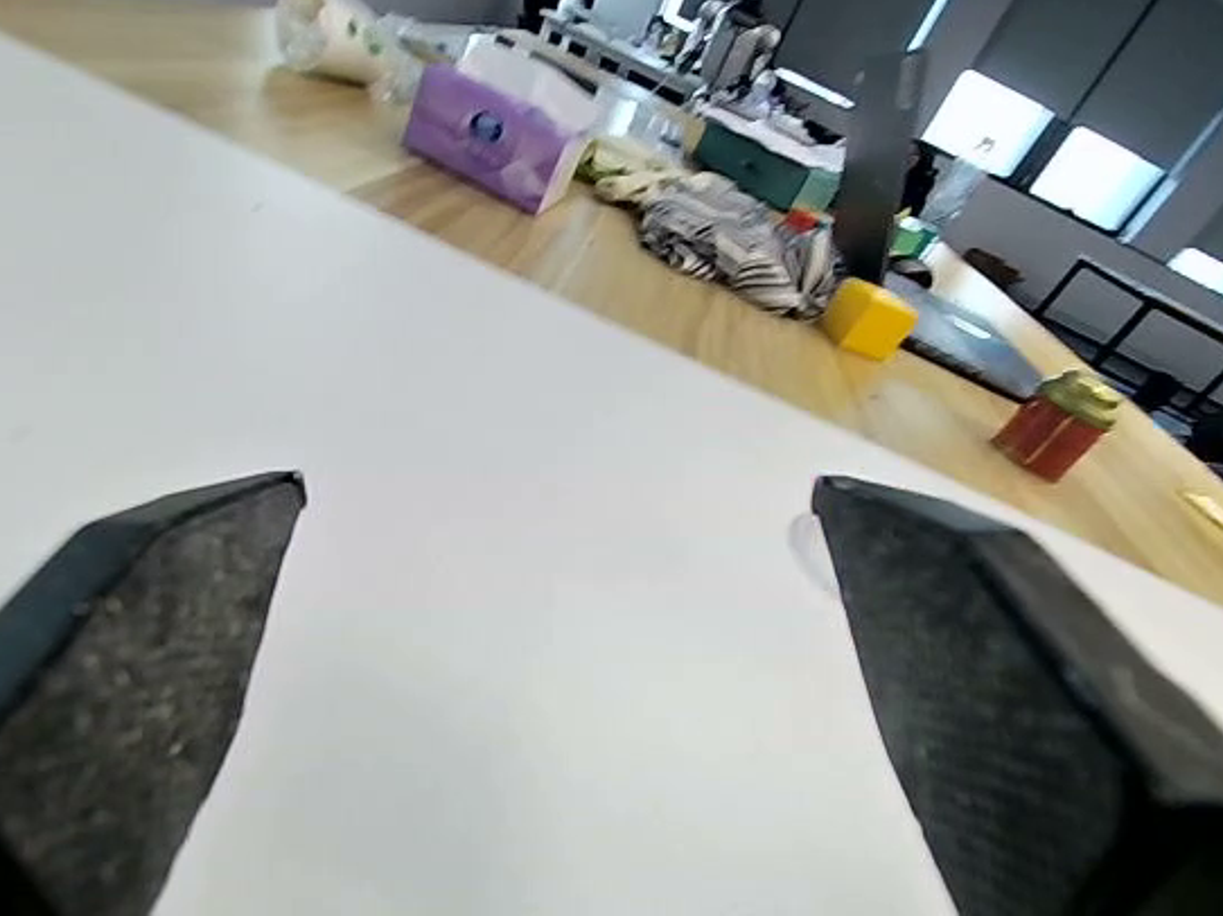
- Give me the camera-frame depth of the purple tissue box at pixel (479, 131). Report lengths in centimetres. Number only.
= 53.9
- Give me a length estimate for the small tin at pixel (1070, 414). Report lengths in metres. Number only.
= 0.081
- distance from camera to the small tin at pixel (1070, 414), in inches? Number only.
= 19.2
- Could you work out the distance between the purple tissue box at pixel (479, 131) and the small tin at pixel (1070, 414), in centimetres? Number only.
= 48.3
